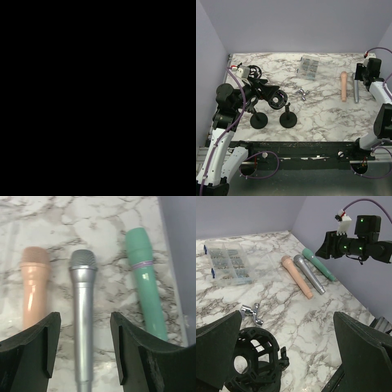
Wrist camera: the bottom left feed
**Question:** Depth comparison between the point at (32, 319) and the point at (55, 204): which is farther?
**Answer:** The point at (55, 204)

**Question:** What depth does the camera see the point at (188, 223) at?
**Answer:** Approximately 31 centimeters

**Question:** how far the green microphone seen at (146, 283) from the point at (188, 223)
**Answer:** Approximately 16 centimeters

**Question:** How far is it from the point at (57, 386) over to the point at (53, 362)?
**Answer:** Approximately 18 centimeters

